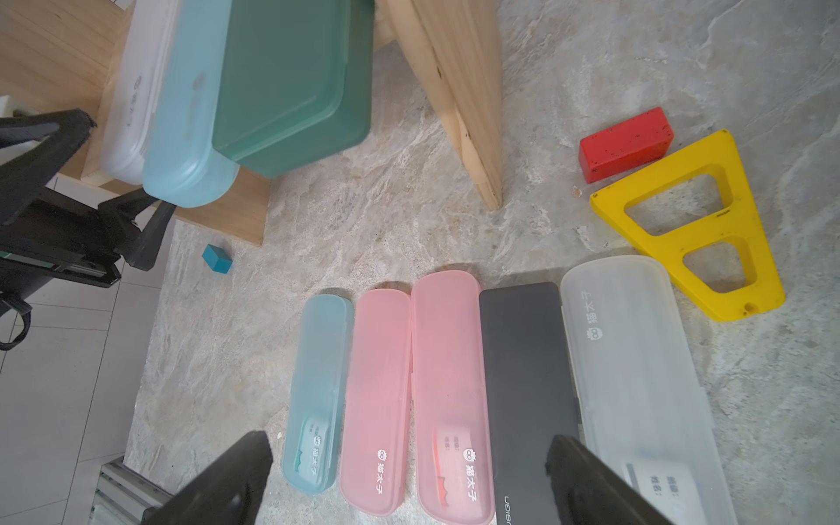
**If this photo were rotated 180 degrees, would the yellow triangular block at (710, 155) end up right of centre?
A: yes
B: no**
B: no

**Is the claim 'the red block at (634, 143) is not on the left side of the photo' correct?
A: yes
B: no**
A: yes

